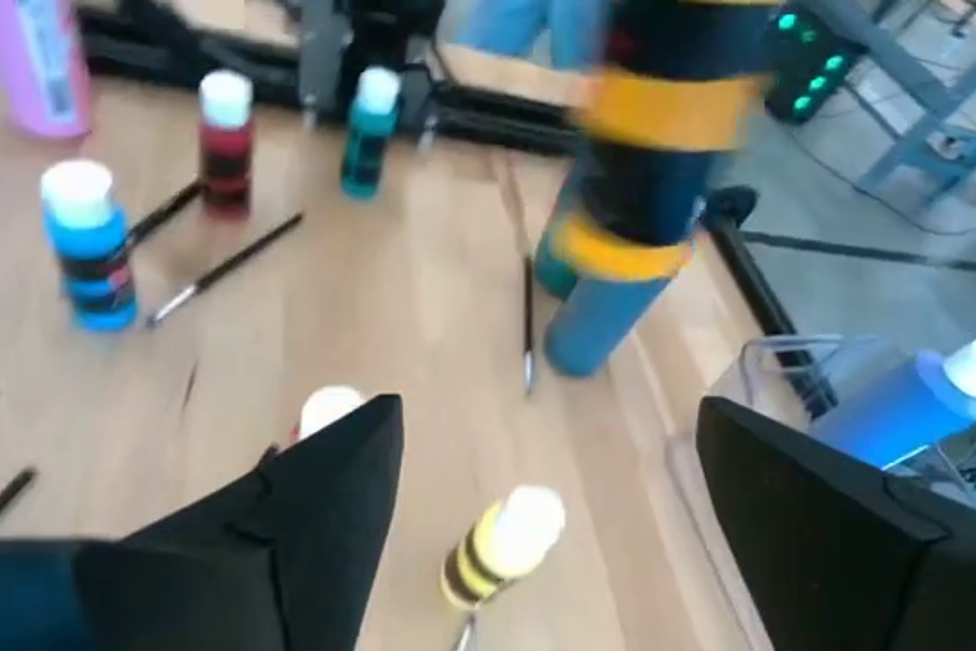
Quick one: is the yellow striped bottle at (x=497, y=552) under 10 mm wide?
[a] No
[b] Yes
Answer: a
How far does the red bottle at (x=225, y=89) sit from the yellow striped bottle at (x=497, y=552)?
[a] 311 mm
[b] 524 mm
[c] 1485 mm
[d] 882 mm
Answer: a
What's the physical length of the red bottle at (x=225, y=89)?
[a] 376 mm
[b] 241 mm
[c] 100 mm
[d] 155 mm
Answer: c
